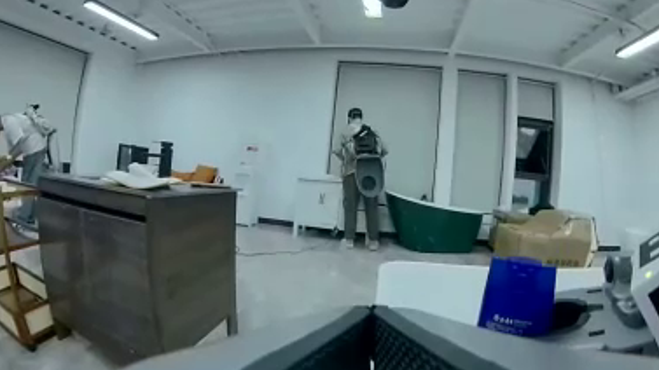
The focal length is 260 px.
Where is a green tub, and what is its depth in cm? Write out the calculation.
Position in the image: (432, 222)
Edge pixels: (392, 219), (476, 237)
Size in pixels = √((476 - 392)² + (237 - 219)²) = 86 px
Physical size ≈ 104.3 cm
Distance from the camera = focal length × physical size / size in pixels = 260 × 104.3 / 86 = 315.3 cm
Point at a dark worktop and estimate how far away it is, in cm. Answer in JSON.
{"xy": [186, 192], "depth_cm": 73.7}
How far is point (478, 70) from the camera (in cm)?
349.1
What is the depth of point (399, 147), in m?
3.626
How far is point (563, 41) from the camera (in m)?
2.736
